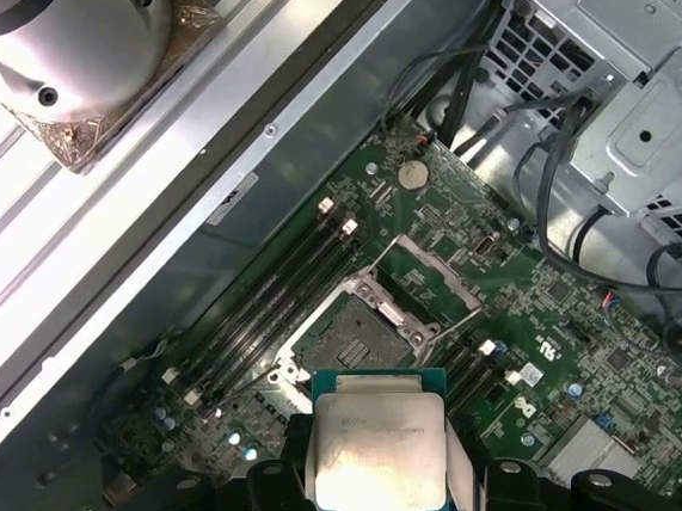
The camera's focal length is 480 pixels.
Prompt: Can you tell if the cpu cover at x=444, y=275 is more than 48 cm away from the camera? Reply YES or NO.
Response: NO.

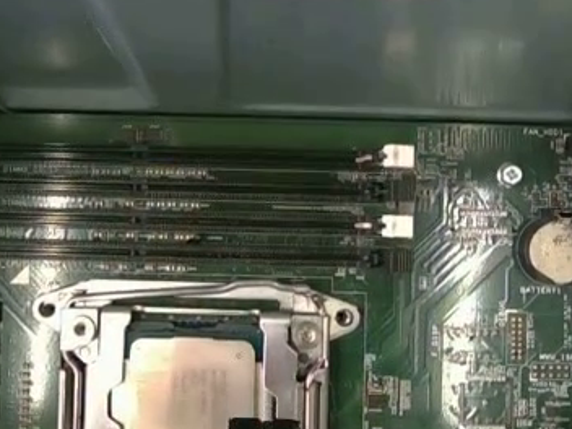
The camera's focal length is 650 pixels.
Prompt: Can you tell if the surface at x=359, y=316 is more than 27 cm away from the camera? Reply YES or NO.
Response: NO.

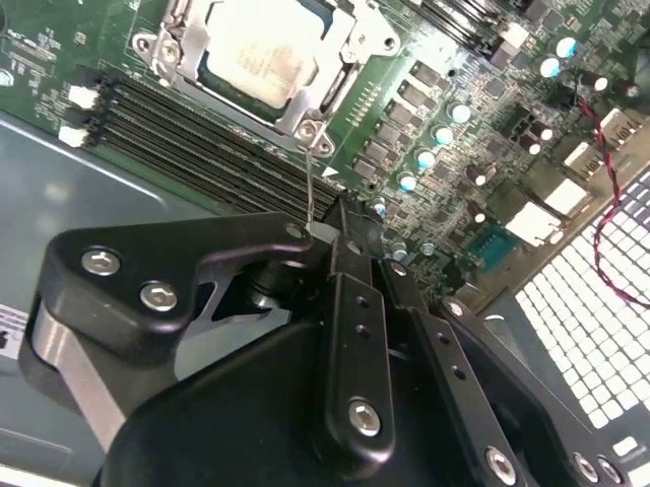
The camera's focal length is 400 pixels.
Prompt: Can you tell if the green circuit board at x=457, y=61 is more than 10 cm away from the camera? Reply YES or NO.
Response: YES.

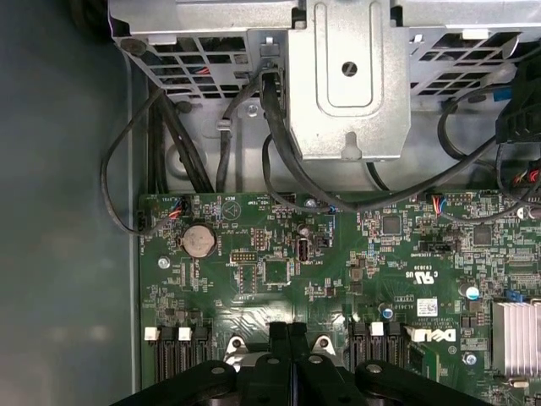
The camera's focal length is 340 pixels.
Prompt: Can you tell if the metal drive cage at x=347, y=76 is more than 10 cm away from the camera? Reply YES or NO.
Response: YES.

